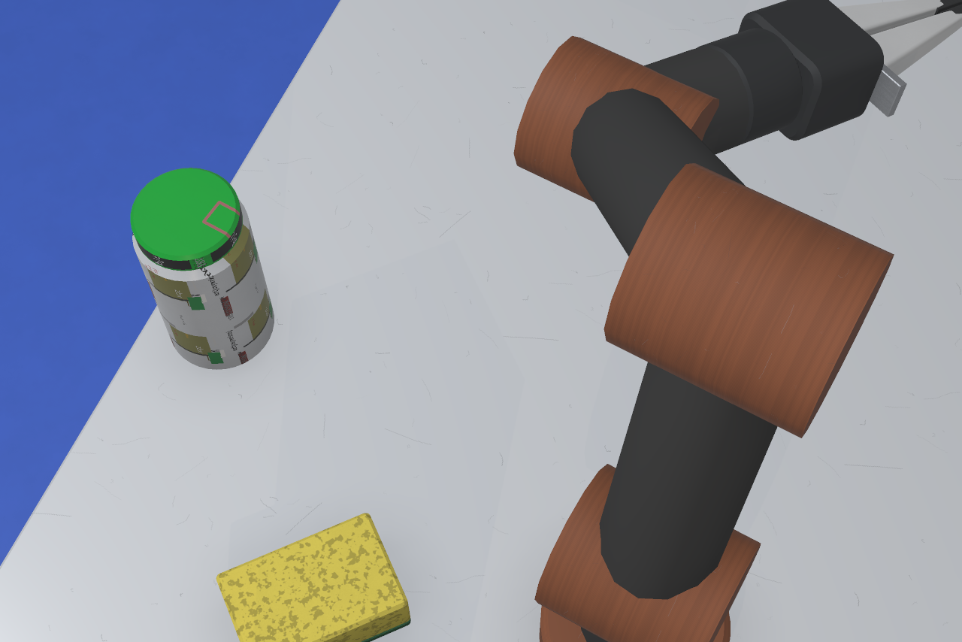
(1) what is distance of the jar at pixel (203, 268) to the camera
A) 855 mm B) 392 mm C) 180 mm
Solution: A
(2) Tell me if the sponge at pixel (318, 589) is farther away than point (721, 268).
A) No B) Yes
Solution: B
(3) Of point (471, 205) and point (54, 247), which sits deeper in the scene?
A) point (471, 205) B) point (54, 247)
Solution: B
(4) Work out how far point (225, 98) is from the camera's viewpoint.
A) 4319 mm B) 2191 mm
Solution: B
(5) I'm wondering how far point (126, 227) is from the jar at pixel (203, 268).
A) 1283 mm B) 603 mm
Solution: A
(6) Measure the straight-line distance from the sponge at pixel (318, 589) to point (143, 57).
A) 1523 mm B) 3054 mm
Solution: A
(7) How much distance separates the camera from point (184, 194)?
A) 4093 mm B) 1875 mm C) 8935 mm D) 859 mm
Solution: D
